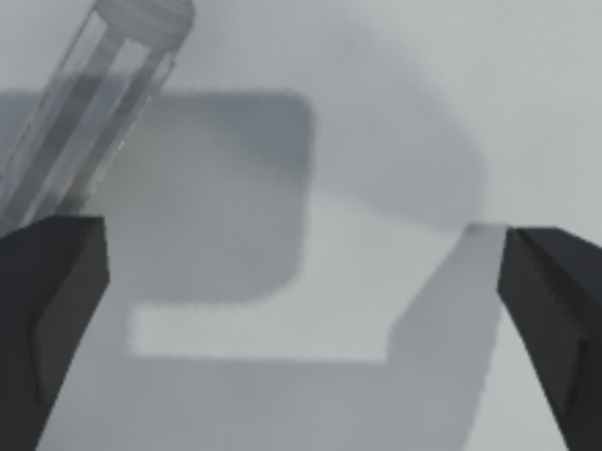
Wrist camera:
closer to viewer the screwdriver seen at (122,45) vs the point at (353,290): The screwdriver seen at (122,45).
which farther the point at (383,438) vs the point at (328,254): The point at (383,438).
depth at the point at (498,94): 4 inches.
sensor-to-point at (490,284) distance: 5 inches.
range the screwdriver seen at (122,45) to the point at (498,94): 3 inches.
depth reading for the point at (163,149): 4 inches.
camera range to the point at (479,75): 4 inches.
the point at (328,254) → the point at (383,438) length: 2 inches.
